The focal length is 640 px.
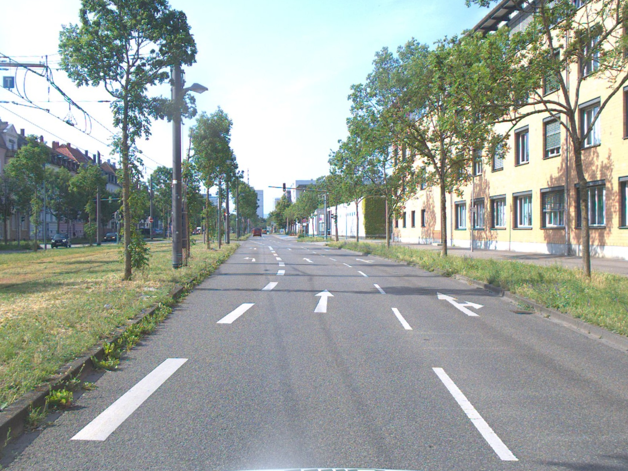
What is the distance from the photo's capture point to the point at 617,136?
27.2 meters

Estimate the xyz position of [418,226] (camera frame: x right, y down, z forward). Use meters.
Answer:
(9.90, -0.78, 60.82)

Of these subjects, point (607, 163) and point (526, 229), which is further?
point (526, 229)

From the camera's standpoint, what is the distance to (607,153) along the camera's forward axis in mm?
28087

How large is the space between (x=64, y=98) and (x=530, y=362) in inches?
818

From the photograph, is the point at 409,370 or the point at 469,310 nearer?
the point at 409,370

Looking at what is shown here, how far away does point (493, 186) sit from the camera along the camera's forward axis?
41.6 meters

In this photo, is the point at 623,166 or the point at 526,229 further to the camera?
the point at 526,229

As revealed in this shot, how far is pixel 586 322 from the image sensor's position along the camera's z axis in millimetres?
11001

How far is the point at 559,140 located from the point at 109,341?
2949 cm

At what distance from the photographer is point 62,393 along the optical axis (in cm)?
565

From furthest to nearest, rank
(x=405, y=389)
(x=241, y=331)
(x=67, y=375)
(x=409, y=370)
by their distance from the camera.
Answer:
(x=241, y=331), (x=409, y=370), (x=405, y=389), (x=67, y=375)

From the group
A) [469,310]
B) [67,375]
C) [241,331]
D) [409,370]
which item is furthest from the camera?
[469,310]

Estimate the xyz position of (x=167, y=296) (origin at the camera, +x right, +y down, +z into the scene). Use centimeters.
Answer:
(-285, 113, 1239)

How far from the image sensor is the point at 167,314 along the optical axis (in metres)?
11.4

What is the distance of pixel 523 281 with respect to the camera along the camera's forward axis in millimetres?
17761

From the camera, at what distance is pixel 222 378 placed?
271 inches

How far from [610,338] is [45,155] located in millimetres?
38744

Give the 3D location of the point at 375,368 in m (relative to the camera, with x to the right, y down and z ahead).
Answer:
(0.72, 1.47, 7.43)

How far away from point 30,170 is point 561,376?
39.6 meters

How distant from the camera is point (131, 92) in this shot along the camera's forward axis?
16.4m

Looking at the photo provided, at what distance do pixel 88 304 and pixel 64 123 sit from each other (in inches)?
560

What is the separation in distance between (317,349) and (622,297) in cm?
745
